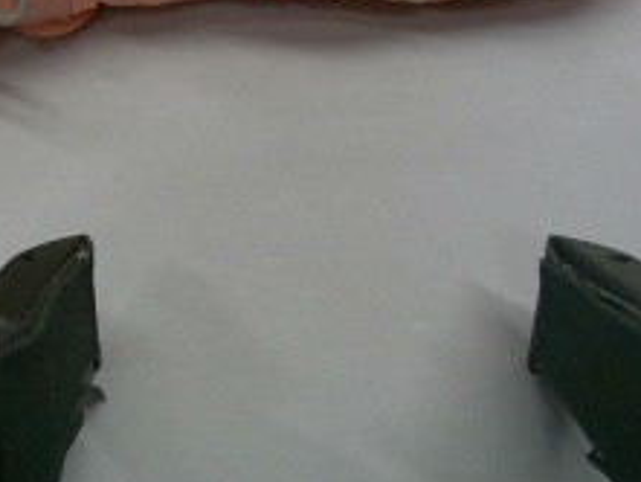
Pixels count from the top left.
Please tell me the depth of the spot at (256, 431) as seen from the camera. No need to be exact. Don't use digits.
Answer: ten centimetres
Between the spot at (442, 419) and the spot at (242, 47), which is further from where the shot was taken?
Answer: the spot at (242, 47)
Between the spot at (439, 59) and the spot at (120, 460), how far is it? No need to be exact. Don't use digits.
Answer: eleven centimetres
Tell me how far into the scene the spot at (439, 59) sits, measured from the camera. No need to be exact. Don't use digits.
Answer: fourteen centimetres
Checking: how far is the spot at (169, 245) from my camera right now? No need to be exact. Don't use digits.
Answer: twelve centimetres
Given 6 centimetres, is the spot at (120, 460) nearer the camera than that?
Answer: no
